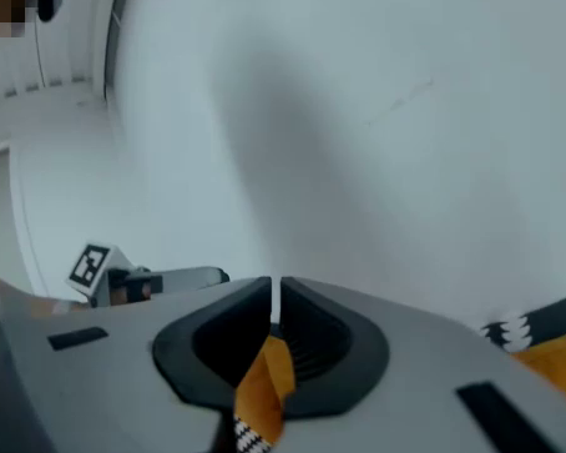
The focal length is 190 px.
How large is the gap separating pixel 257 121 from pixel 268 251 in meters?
0.299

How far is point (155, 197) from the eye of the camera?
0.967 m

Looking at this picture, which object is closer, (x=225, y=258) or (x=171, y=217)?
(x=225, y=258)

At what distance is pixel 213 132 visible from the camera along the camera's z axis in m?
0.408

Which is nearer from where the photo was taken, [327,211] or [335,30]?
[335,30]

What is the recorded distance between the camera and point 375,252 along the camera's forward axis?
0.950ft

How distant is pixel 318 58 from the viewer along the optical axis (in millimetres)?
197

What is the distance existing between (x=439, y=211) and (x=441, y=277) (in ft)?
0.347

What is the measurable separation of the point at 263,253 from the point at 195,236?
1.361ft

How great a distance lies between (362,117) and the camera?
210 millimetres

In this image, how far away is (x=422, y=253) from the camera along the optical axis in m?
0.243

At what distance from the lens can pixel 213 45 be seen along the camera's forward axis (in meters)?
0.282

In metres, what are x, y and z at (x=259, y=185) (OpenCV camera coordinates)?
(-0.049, -0.086, 0.387)

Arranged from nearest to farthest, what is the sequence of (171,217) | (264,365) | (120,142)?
(264,365)
(171,217)
(120,142)

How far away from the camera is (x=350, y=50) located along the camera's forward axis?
0.169 metres

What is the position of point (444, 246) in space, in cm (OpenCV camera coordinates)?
(22.0, 3.6, 21.8)

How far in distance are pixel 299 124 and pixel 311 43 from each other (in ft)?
0.412

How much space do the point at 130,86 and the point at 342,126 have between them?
4.154ft

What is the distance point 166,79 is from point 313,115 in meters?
0.585

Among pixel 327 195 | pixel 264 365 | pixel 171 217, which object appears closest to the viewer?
pixel 327 195

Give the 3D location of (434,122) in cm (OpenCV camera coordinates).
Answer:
(17.8, -11.1, 16.2)

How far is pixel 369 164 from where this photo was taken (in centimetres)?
23.5

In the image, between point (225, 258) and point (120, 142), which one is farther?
point (120, 142)
